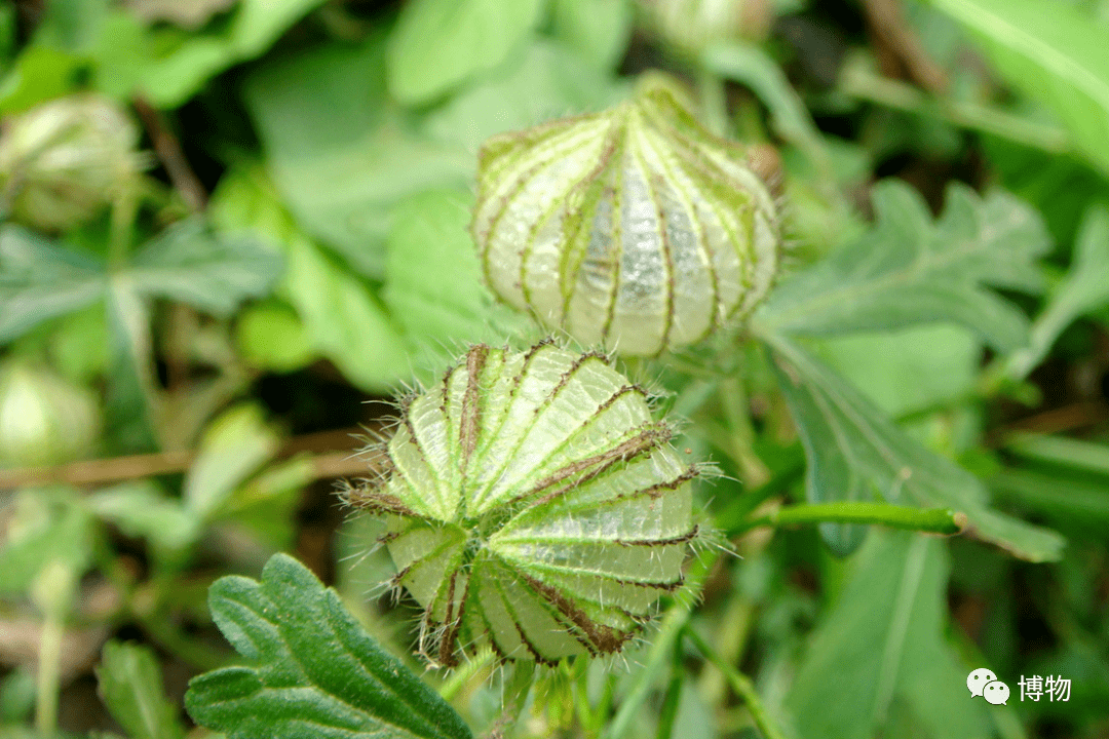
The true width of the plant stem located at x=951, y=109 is 2mm.
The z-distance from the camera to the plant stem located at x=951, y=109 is 113mm.
